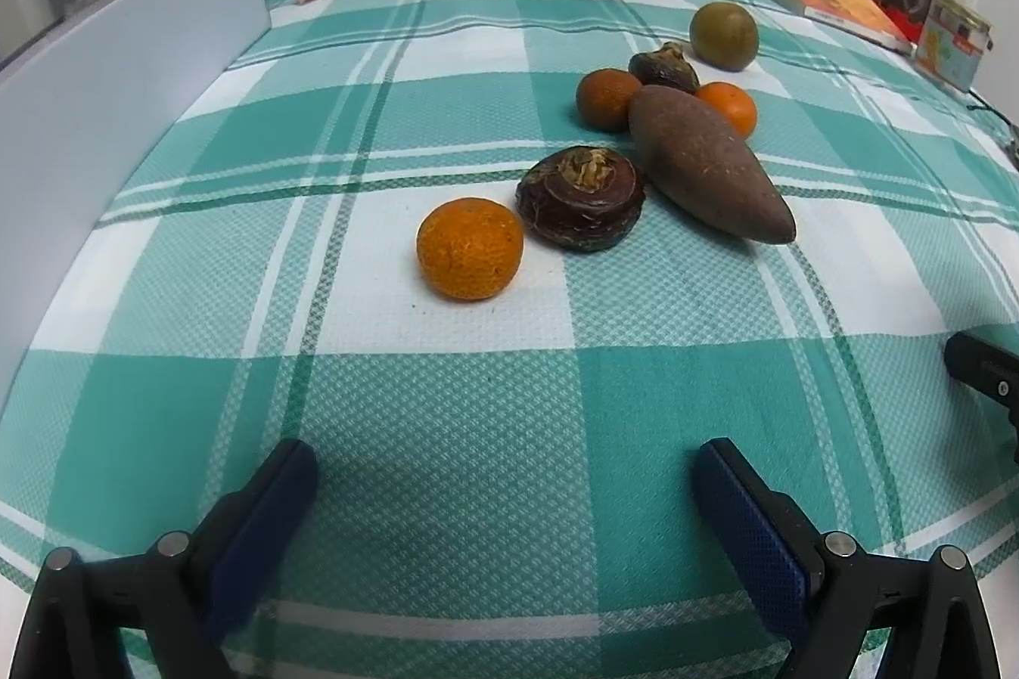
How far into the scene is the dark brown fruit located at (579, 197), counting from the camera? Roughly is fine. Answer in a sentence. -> In this image, the depth of the dark brown fruit located at (579, 197) is roughly 14cm.
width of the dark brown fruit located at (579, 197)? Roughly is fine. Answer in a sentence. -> The dark brown fruit located at (579, 197) is roughly 4cm across.
